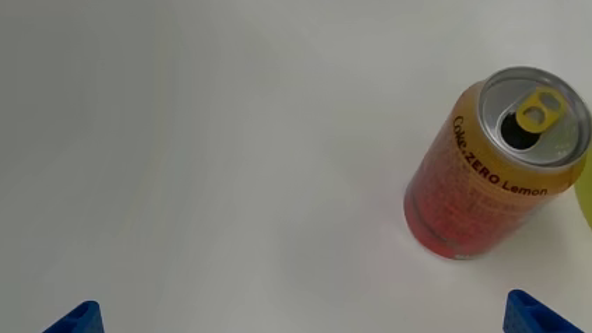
Input: What's the grasp width for the can in inches? Digits only.
Output: 2.4
